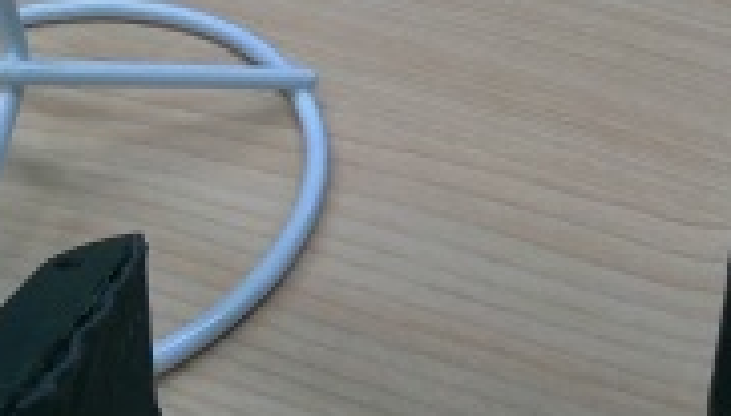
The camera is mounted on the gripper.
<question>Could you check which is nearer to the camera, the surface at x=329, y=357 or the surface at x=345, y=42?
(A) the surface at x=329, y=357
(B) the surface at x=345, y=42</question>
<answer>A</answer>
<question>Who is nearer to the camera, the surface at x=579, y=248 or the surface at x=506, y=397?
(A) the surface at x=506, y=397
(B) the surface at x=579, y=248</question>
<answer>A</answer>
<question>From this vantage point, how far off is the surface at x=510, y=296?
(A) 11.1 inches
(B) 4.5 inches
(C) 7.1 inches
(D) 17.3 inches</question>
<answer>C</answer>
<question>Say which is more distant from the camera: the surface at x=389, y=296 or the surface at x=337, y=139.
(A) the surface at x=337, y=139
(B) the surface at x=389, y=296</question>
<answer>A</answer>
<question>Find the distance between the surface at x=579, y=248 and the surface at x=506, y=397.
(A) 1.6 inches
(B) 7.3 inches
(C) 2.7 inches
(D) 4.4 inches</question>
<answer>A</answer>
